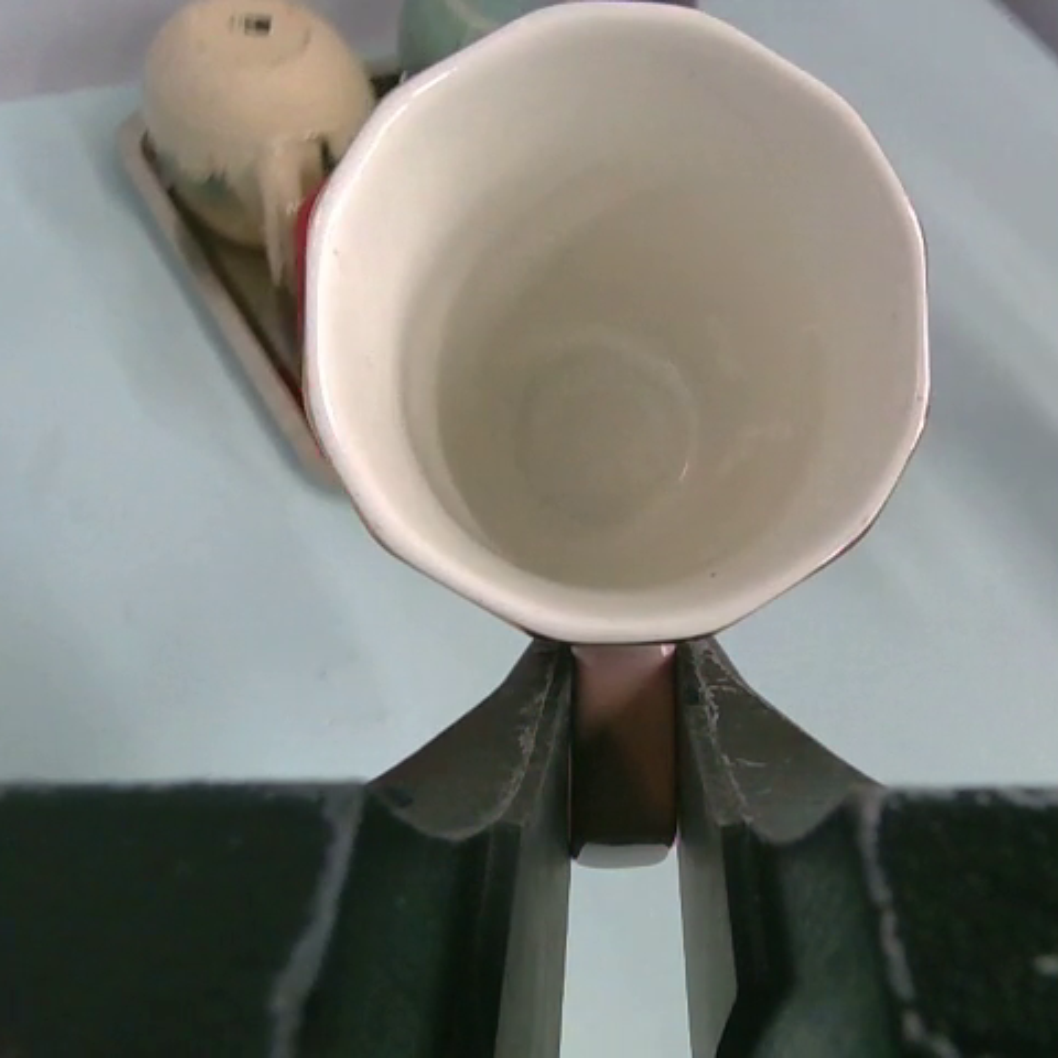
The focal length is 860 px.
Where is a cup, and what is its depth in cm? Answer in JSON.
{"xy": [616, 285], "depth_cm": 14.7}
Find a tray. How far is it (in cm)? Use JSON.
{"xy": [228, 276], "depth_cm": 40.7}
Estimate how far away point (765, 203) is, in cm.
13.0
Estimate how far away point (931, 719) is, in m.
0.405
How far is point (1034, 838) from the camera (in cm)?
3.3
